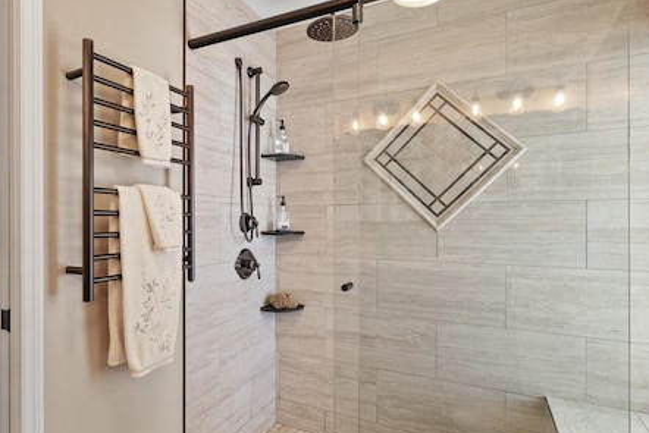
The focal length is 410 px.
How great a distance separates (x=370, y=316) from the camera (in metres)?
2.14

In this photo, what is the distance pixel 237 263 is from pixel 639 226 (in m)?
1.85

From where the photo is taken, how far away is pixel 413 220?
2.00m

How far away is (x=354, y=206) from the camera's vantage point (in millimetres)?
2398

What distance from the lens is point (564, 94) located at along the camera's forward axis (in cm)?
180

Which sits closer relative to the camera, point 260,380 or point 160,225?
point 160,225

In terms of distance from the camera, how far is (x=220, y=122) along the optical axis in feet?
6.90

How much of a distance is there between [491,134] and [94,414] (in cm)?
195

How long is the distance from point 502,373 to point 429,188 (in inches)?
35.2

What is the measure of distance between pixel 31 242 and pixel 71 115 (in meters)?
0.45

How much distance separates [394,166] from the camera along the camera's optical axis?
6.66 feet

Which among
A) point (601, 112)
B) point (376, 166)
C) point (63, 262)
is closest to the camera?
point (63, 262)

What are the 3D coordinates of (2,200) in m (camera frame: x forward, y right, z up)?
(1.12, -0.99, 0.05)

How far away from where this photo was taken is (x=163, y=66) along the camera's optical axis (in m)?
1.67

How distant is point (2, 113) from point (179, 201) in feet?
2.17

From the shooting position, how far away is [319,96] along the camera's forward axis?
2.56 metres

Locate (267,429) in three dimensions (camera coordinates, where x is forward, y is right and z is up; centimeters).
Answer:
(253, -37, -134)

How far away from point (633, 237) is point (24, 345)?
2360 millimetres

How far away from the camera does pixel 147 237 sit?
1422mm

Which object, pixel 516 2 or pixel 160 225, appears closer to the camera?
pixel 160 225

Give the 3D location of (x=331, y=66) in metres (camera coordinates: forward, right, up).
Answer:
(2.53, 0.03, 0.93)

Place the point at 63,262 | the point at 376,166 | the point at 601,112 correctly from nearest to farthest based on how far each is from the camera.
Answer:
the point at 63,262, the point at 601,112, the point at 376,166
